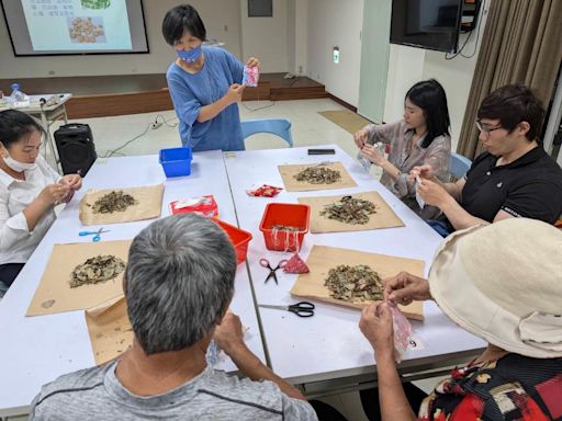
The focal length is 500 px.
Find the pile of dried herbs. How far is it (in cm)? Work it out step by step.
Position in the image: (355, 283)
Edge pixels: (326, 280), (382, 287)
Span in pixels = √((382 − 326)² + (287 − 280)²) = 56 px
Actual span ≈ 18.6 cm
Depth = focal length × actual span ÷ span in pixels = 500 × 18.6 ÷ 56 = 166.1 cm
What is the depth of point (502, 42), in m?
3.35
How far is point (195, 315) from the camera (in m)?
1.11
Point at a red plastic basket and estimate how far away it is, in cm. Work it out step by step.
Position in the image: (285, 219)
Edge pixels: (270, 249), (299, 204)
Span in pixels = √((299 − 270)² + (249 − 204)²) = 54 px
Actual span ≈ 20.5 cm
Depth = focal length × actual span ÷ span in pixels = 500 × 20.5 ÷ 54 = 189.8 cm
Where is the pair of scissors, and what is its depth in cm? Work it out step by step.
Position in the image: (294, 308)
Edge pixels: (258, 305), (313, 309)
Span in pixels = √((313 − 258)² + (309 − 305)²) = 55 px
Actual span ≈ 17.4 cm
Depth = focal length × actual span ÷ span in pixels = 500 × 17.4 ÷ 55 = 158.2 cm
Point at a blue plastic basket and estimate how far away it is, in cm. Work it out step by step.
Position in the image: (176, 161)
Edge pixels: (159, 159), (190, 162)
Span in pixels = √((190 − 159)² + (162 − 159)²) = 31 px
Actual span ≈ 15.1 cm
Depth = focal length × actual span ÷ span in pixels = 500 × 15.1 ÷ 31 = 243.5 cm
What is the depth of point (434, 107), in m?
2.28
